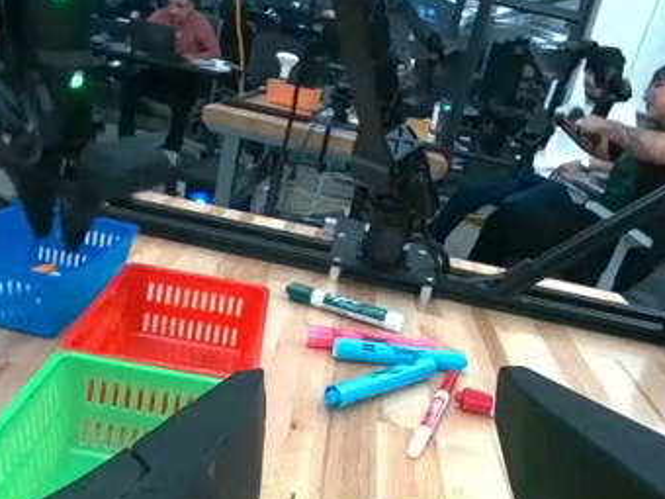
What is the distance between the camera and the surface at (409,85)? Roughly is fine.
approx. 655 millimeters
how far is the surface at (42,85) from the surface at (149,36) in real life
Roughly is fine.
approx. 3362 millimeters
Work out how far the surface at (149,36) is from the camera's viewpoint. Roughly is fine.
approx. 3519 millimeters
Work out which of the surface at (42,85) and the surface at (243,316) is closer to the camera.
the surface at (42,85)
